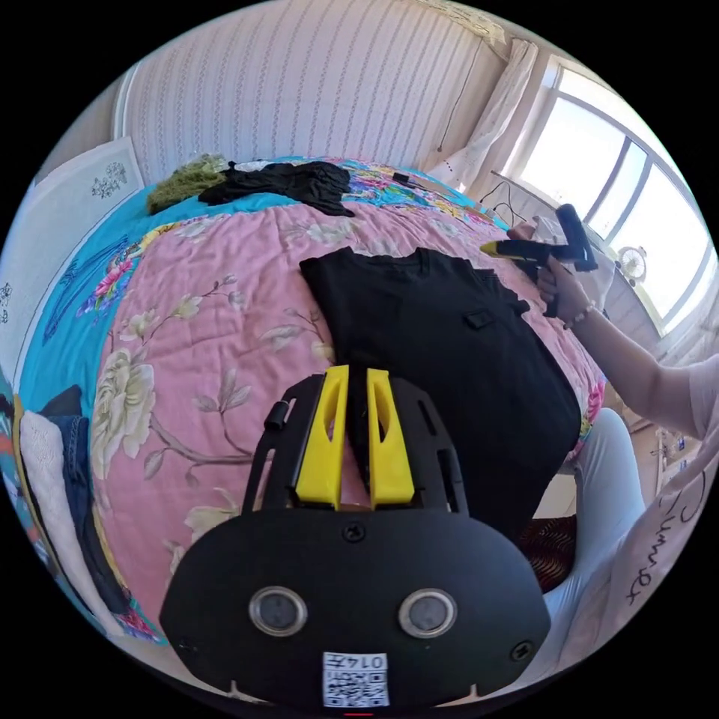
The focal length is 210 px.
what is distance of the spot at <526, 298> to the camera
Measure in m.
0.579 m

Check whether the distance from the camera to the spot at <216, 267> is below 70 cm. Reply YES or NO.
YES

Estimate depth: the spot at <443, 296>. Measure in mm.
442 mm

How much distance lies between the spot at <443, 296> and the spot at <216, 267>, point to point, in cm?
50.1 cm

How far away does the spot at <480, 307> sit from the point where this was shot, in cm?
45.4 cm

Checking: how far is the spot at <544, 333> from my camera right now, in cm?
48.7 cm

